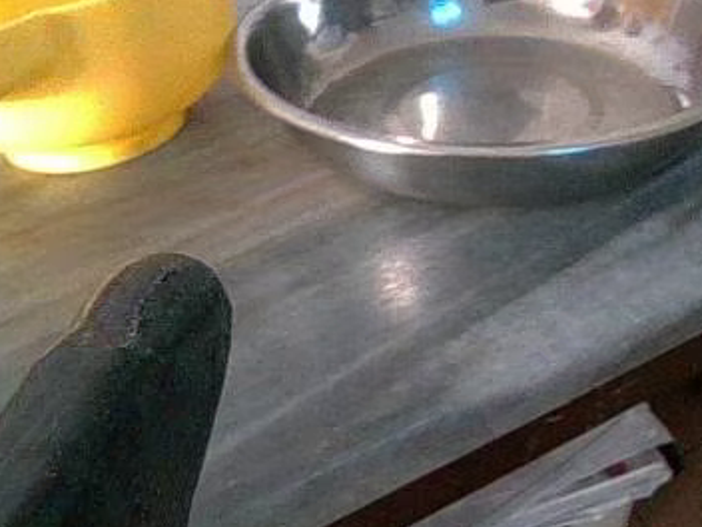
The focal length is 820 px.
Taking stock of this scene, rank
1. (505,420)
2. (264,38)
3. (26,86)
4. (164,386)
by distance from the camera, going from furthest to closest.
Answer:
1. (264,38)
2. (26,86)
3. (505,420)
4. (164,386)

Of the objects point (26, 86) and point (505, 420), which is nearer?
point (505, 420)

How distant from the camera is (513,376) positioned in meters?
0.175

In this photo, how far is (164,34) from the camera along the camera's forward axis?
0.228 meters

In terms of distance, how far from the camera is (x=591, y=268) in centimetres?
19.8

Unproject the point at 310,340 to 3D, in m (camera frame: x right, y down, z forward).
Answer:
(-0.009, 0.018, 0.188)

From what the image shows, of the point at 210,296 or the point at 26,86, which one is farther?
the point at 26,86

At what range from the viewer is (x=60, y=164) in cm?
25.3

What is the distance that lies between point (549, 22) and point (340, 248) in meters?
0.135

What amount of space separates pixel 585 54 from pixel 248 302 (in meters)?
0.155

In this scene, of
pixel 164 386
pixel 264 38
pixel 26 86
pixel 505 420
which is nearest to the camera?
pixel 164 386

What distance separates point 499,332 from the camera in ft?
0.603

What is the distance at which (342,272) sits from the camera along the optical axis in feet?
0.677

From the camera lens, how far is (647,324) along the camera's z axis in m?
0.185

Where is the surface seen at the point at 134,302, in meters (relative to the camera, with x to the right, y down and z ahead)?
(-0.023, 0.004, 0.088)

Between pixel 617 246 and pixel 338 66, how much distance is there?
119mm

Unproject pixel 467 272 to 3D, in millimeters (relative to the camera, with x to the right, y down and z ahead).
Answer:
(29, 2, 201)

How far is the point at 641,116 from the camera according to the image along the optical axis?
24.6cm

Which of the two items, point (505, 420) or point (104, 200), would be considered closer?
point (505, 420)

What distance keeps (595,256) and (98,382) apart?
15.3 centimetres

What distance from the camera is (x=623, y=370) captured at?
18.6cm

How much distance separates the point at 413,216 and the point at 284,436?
0.079 metres

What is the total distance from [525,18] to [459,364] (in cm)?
16.4
